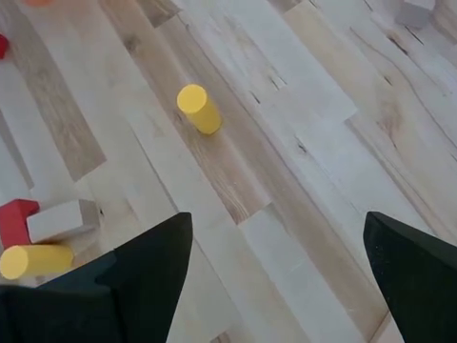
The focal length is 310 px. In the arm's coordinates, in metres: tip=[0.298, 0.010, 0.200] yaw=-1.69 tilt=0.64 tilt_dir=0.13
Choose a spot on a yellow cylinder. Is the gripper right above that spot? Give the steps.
Yellow cylinder: at (194, 103)
Spot straight below the gripper: (299, 246)
Error right in the picture: about -0.089 m
Error up in the picture: about 0.129 m
Picture right, in the arm's axes = (cos(yaw), sin(yaw)) = (cos(-1.69), sin(-1.69)) = (-0.119, -0.993)
Picture up, in the arm's axes = (-sin(yaw), cos(yaw)) = (0.993, -0.119)
Move = error right * picture right + error up * picture up = -0.089 * (-0.119, -0.993) + 0.129 * (0.993, -0.119) = (0.139, 0.073) m
Goal = tip + move = (0.298, 0.010) + (0.139, 0.073) = (0.437, 0.083) m
Length of the move = sqrt(0.139^2 + 0.073^2) = 0.157 m
Lined up (within 0.02 m)? 0.157 >= 0.02, so no
